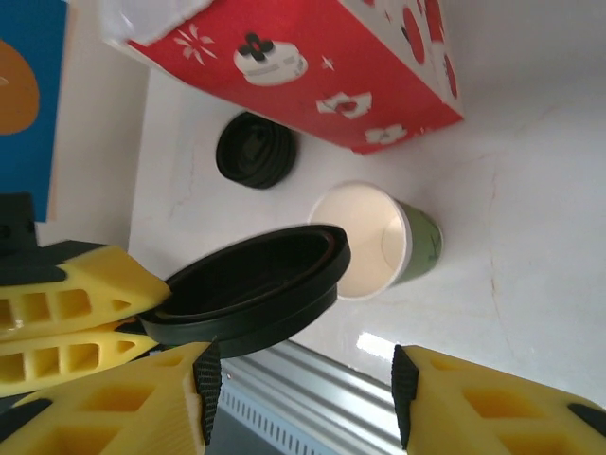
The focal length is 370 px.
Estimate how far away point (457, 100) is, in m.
0.321
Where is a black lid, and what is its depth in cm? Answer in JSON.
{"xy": [251, 285], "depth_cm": 19.1}
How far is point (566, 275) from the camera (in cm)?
27.5
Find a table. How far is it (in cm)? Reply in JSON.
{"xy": [530, 218], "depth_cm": 29.2}
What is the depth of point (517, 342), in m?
0.294
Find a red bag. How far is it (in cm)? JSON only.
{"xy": [312, 66], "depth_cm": 21.8}
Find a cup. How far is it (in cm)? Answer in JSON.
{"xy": [379, 242], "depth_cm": 37.3}
